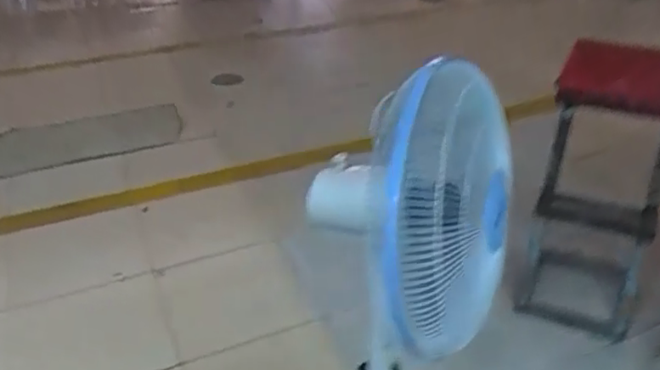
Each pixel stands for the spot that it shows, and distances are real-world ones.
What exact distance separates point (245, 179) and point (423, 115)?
1747 millimetres

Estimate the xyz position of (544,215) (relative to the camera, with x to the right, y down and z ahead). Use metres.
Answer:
(0.547, 0.078, 1.602)

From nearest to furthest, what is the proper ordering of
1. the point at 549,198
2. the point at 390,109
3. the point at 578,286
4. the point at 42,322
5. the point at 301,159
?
the point at 390,109, the point at 549,198, the point at 578,286, the point at 42,322, the point at 301,159

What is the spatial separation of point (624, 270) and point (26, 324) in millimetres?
1741

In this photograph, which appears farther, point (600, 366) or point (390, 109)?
point (600, 366)

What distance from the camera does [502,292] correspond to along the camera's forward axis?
175.9cm

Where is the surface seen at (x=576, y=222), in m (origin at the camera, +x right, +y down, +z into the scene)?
(0.640, 0.098, 1.635)

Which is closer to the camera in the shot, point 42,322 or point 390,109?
point 390,109

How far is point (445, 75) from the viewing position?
82.5 centimetres

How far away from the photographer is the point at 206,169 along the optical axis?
2.603 metres

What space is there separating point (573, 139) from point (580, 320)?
0.485 meters

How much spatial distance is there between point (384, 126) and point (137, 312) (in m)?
1.343

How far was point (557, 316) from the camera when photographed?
5.649ft

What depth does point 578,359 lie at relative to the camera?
162.7 centimetres

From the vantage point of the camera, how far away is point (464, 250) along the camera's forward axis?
3.100 ft

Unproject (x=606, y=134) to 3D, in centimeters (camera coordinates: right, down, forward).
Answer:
(70.4, -12.9, 159.7)

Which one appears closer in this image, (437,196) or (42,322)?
(437,196)

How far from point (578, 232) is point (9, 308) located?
1685 millimetres

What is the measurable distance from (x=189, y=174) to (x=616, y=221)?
1683mm

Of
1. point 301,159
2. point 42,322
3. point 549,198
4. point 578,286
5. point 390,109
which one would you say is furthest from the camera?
point 301,159

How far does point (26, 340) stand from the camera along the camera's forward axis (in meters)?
1.878

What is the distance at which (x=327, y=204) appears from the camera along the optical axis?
41.64 inches

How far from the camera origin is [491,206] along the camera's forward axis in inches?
36.29
